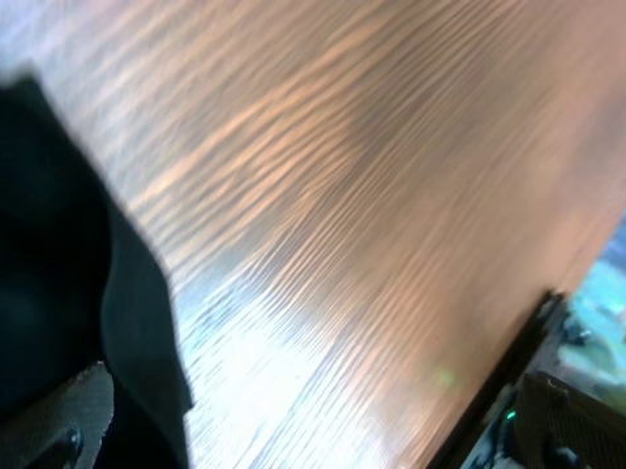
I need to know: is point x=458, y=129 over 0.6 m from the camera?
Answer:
no
